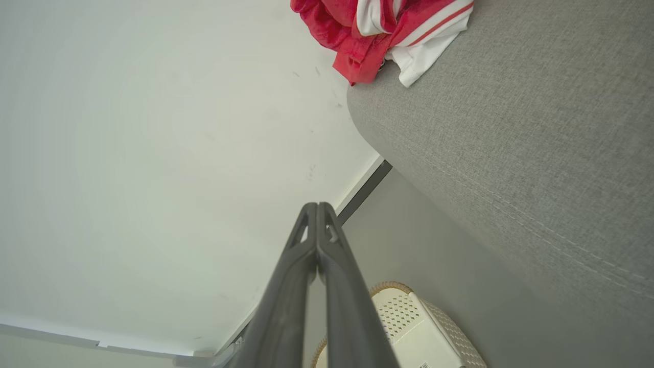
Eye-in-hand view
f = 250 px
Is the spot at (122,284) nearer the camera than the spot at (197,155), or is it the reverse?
The spot at (197,155)
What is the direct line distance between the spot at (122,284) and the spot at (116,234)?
8 inches
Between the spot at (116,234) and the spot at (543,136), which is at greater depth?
The spot at (116,234)
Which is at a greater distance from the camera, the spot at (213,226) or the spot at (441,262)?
The spot at (213,226)
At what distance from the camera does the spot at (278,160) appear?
25 inches
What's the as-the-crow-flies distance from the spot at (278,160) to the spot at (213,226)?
11 inches
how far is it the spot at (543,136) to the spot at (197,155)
25 inches
